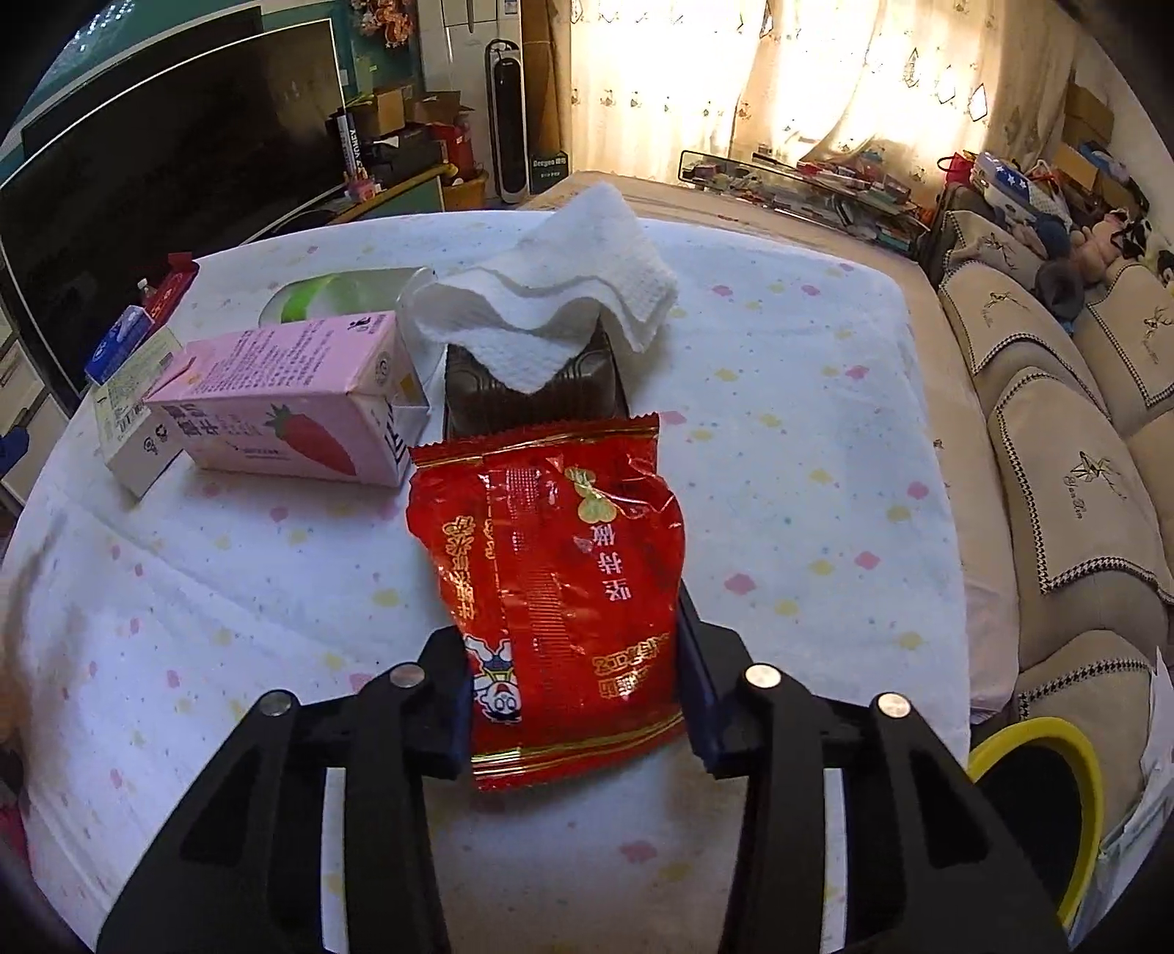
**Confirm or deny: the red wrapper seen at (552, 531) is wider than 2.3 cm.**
Yes

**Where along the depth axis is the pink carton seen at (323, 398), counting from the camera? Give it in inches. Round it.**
Roughly 4 in

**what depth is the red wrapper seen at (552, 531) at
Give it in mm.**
Roughly 108 mm

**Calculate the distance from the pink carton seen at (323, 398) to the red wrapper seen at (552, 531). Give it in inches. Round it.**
Roughly 3 in

